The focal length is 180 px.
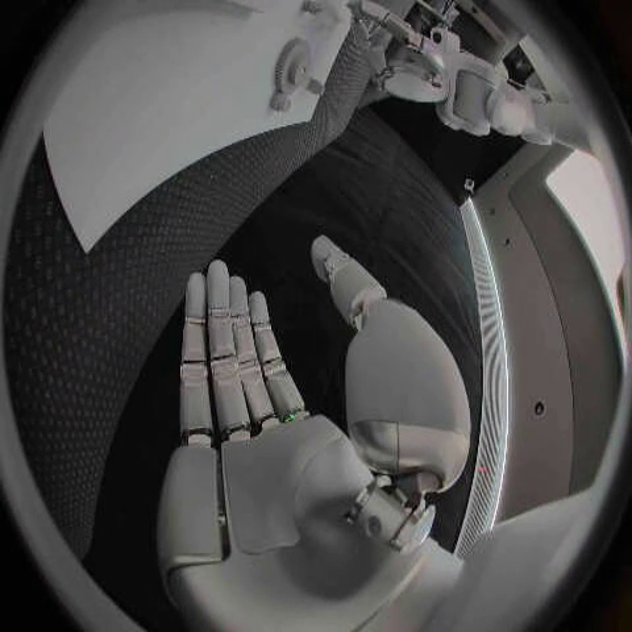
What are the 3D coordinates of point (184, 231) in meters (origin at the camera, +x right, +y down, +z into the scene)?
(-0.142, -0.077, 0.162)

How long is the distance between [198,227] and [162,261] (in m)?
0.058

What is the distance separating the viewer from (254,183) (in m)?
0.260

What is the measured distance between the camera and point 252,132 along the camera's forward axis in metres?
0.164

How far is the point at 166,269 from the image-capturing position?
161 millimetres

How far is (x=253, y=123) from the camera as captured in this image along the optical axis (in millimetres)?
156

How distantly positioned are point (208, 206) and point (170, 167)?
8.6 centimetres

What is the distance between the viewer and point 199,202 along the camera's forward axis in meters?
0.161

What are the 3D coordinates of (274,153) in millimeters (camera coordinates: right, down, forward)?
(-62, -225, 255)

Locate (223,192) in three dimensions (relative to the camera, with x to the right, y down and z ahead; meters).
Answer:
(-0.114, -0.129, 0.195)

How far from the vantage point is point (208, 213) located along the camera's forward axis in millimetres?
190

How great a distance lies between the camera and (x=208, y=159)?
0.447ft

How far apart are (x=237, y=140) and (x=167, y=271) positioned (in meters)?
0.145

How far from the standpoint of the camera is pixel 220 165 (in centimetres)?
15.8

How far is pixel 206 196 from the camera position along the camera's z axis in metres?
0.167
